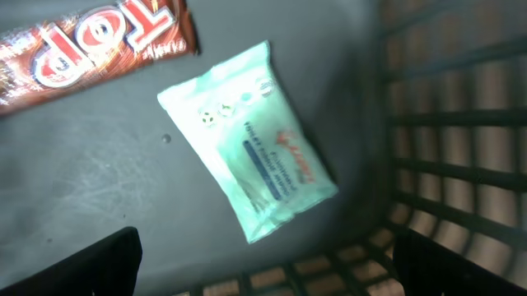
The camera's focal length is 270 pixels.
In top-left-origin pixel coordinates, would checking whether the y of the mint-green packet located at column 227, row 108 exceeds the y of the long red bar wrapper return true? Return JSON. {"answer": "yes"}
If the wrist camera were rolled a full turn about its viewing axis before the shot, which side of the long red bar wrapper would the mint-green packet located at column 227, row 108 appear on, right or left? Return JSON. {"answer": "right"}
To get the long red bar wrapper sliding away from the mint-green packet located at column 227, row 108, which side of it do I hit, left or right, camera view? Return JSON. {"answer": "right"}
